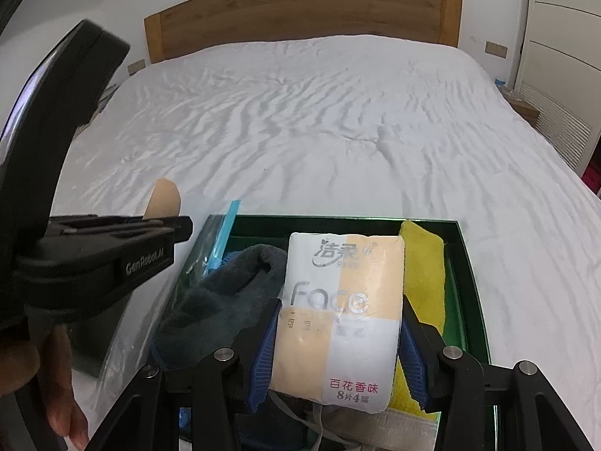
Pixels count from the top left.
Tell me how wide the white-and-orange tissue pack is. Use a full sentence.
Answer:
The white-and-orange tissue pack has a width of 1.9 in.
distance from the dark grey towel at pixel [221, 298] to the tray at pixel [471, 284]? Use a full sentence.
Answer:
The distance separating the dark grey towel and the tray is roughly 8.5 in.
From this vantage point, how far off is the yellow cloth? Use a full sentence.
Answer:
The depth of the yellow cloth is 8.5 in.
From where the camera stands, is the tray or the white-and-orange tissue pack closer? Use a full sentence.
Answer:
Weighing the tray against the white-and-orange tissue pack for camera distance, the nearer is the white-and-orange tissue pack.
I'd like the distance from the camera to the wooden headboard. Use a full sentence.
Answer:
The z-distance from the camera to the wooden headboard is 38.6 in.
